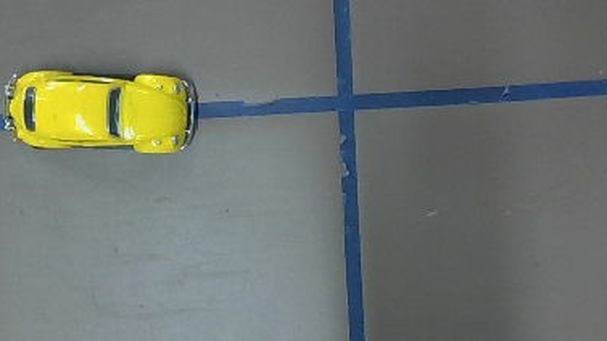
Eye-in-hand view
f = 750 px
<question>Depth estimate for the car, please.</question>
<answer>43.8 cm</answer>
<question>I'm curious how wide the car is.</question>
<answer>4.1 cm</answer>
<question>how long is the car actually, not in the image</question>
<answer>11.2 cm</answer>
